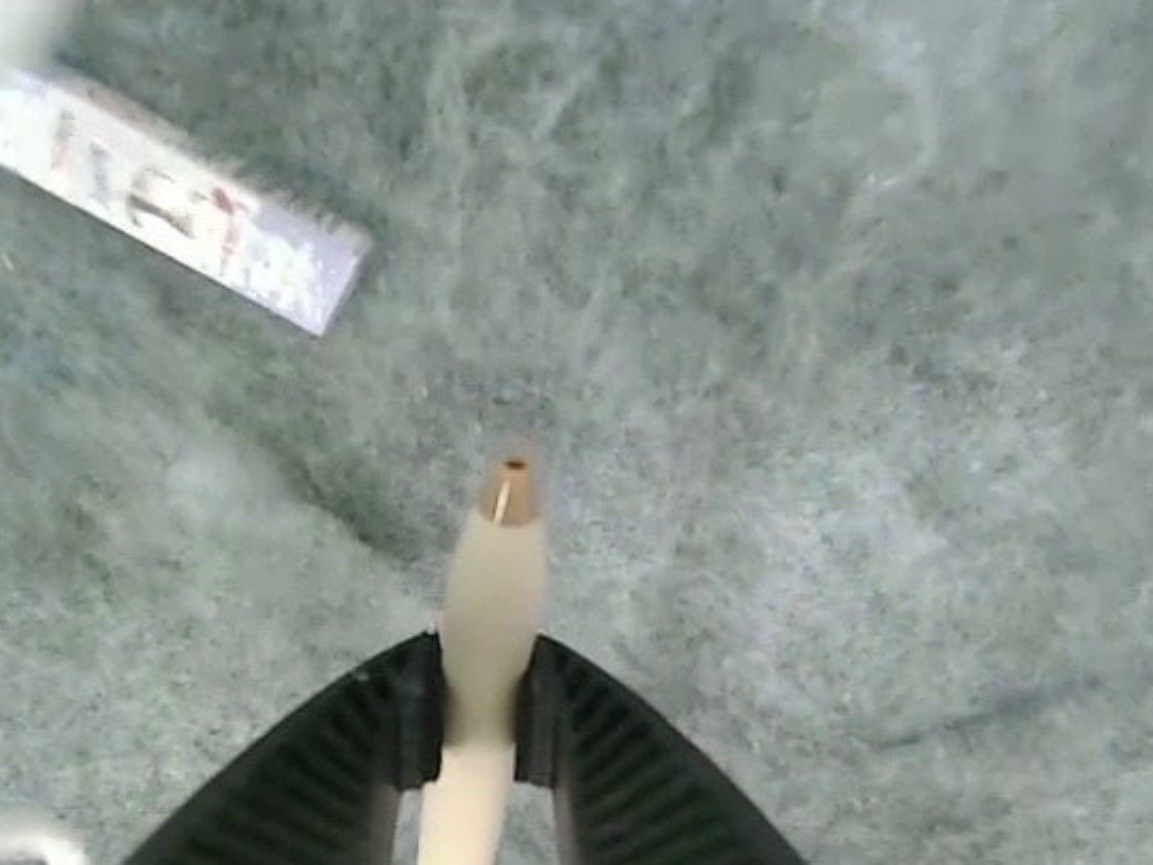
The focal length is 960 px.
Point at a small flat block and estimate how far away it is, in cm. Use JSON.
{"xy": [169, 197], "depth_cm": 15.6}
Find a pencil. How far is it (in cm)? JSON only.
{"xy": [492, 564], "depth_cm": 11.7}
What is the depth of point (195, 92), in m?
0.160
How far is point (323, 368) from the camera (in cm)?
18.4
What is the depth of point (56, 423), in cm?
19.1
